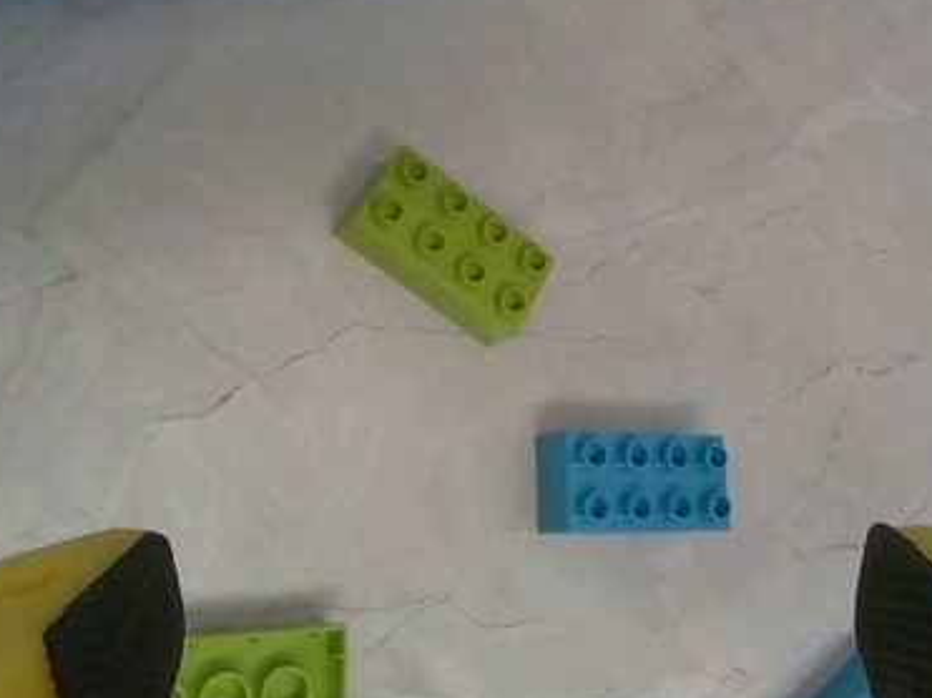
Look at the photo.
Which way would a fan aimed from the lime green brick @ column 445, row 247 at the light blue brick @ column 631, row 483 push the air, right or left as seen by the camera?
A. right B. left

A

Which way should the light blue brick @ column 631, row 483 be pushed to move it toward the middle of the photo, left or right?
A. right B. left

B

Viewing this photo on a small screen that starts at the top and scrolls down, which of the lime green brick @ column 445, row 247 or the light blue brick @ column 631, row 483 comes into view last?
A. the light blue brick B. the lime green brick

A

